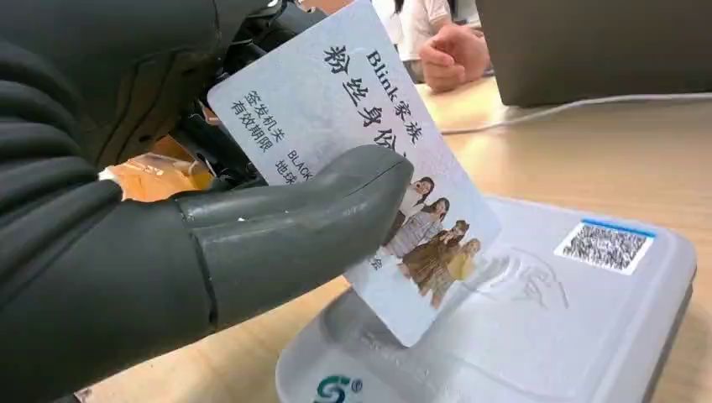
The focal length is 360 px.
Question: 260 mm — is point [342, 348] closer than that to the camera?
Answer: Yes.

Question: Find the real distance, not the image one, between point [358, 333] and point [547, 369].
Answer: 56 mm.

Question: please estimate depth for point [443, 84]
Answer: 469 mm.

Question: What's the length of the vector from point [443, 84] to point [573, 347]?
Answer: 427 mm.

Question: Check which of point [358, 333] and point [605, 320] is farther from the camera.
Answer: Point [358, 333].

